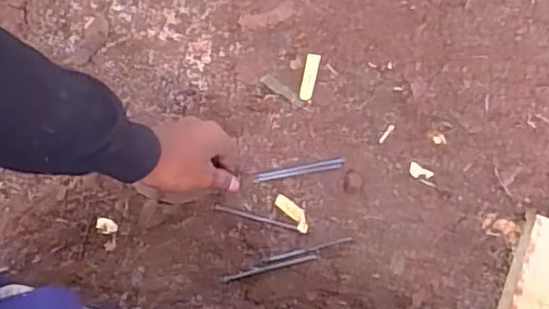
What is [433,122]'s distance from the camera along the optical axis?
0.734 m

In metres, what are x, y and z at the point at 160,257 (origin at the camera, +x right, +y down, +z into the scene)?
(-0.120, 0.109, 0.677)

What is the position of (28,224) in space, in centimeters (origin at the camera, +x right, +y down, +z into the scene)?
(-26.2, 7.5, 68.8)

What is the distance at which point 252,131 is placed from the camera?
2.411 ft

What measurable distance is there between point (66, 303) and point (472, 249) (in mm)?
443

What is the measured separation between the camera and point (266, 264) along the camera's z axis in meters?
0.673

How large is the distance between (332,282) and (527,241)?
20.0 centimetres

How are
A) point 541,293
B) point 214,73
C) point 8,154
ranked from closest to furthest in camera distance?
point 8,154
point 541,293
point 214,73

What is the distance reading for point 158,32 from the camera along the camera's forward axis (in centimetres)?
78.7

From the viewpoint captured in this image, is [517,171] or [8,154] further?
[517,171]

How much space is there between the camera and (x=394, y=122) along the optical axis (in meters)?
0.734

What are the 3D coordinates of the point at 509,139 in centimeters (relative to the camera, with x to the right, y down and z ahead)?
(27.0, -1.7, 72.4)

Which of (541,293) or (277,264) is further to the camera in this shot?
(277,264)

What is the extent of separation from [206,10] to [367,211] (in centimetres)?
31.9

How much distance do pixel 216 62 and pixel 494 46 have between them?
336 mm

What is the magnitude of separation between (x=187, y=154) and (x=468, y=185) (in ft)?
1.035

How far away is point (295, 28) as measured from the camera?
78.2 cm

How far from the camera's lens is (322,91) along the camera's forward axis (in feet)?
2.476

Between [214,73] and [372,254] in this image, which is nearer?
[372,254]

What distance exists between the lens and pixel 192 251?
681 mm

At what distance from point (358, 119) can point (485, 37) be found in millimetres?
192

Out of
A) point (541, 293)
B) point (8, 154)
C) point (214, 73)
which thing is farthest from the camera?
point (214, 73)

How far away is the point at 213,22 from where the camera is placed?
31.02 inches
